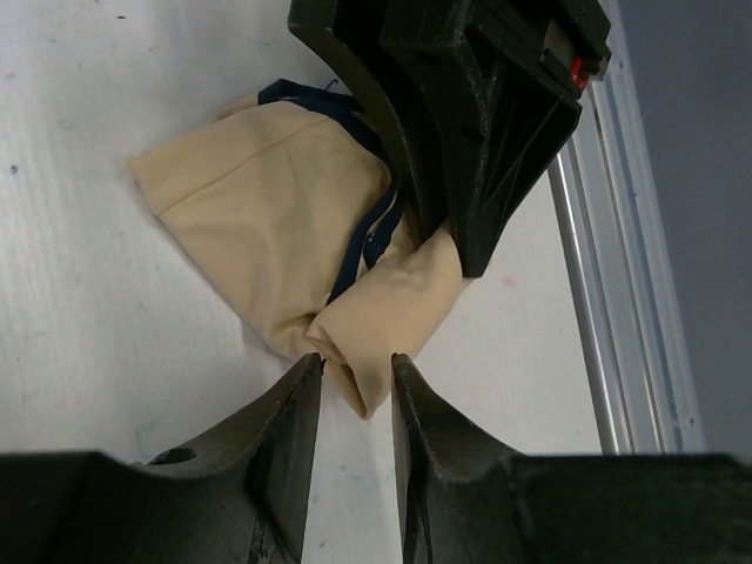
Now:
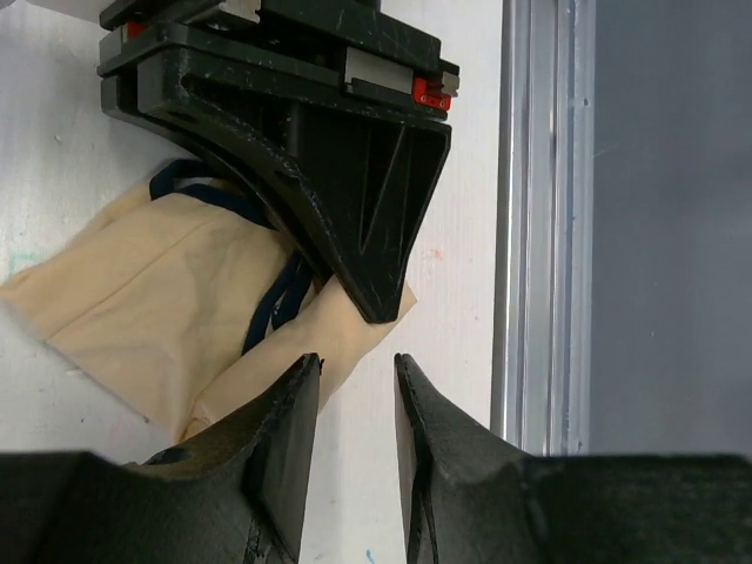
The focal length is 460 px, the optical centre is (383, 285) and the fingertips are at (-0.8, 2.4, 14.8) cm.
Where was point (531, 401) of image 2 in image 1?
[632, 387]
